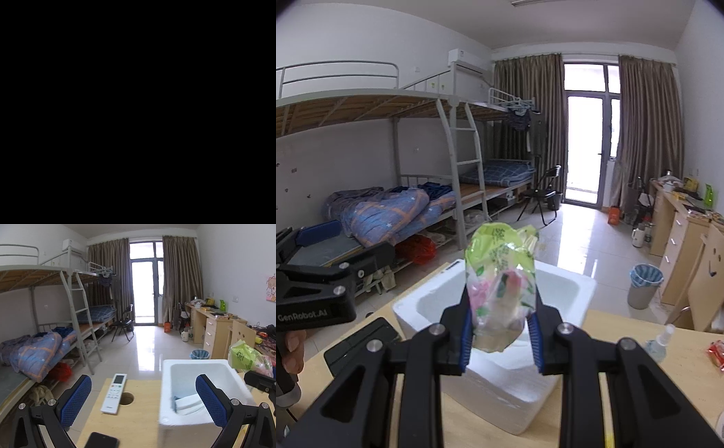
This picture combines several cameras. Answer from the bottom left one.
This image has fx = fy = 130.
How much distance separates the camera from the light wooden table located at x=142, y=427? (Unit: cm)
~26.8 centimetres
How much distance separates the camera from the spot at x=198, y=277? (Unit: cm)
~292.9 centimetres
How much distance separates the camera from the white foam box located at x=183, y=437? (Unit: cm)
~14.2 centimetres
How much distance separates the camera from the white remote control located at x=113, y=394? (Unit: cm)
~37.0 centimetres
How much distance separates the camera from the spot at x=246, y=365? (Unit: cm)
~10.5 centimetres
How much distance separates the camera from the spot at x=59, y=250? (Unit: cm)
~196.4 centimetres
